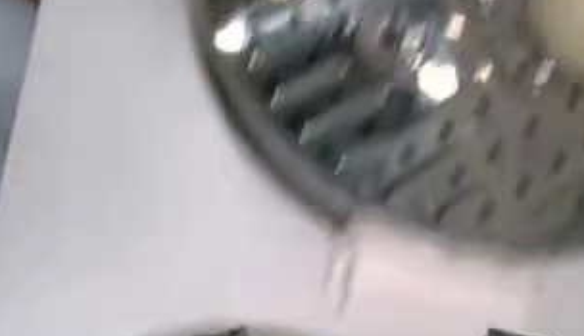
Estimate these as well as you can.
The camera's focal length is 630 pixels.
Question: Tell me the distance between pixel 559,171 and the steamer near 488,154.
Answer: 3.9 centimeters

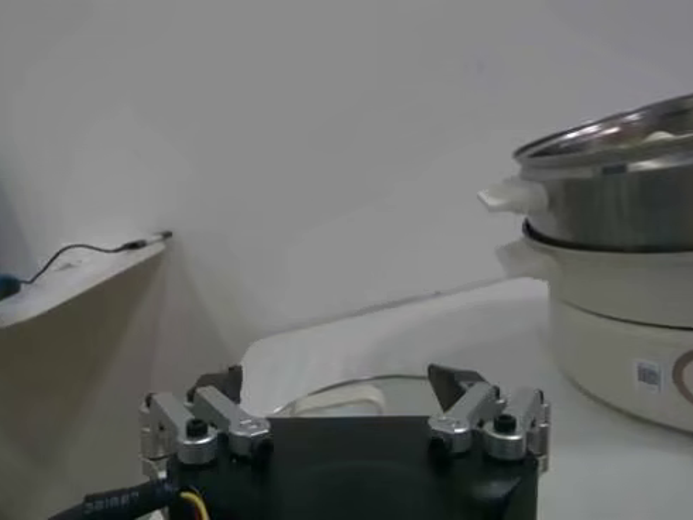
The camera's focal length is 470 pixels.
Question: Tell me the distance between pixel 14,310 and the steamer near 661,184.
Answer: 58.7 centimeters

